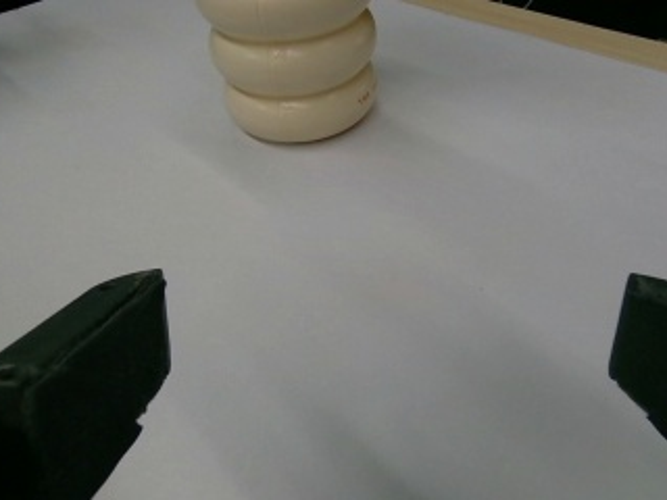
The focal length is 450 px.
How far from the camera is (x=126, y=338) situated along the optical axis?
72 millimetres

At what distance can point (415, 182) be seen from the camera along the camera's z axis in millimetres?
257

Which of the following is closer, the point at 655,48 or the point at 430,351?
the point at 430,351

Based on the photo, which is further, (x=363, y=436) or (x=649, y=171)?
(x=649, y=171)

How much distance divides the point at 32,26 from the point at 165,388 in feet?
1.586

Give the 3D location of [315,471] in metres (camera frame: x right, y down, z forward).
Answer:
(-0.006, 0.079, 0.160)

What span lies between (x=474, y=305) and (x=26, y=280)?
0.224 metres

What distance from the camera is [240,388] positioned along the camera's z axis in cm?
18.4

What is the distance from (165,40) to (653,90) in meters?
0.399

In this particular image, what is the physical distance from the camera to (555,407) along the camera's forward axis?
0.543ft

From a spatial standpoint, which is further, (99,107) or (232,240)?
(99,107)

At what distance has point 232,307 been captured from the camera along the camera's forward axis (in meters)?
0.211

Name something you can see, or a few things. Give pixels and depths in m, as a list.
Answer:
- cream holder (294, 65): 0.249 m

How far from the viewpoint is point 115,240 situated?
249mm

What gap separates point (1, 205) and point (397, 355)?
0.259 m

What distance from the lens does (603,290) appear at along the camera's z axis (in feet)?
0.644

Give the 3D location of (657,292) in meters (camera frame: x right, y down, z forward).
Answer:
(0.054, 0.007, 0.073)

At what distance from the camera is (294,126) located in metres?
0.276
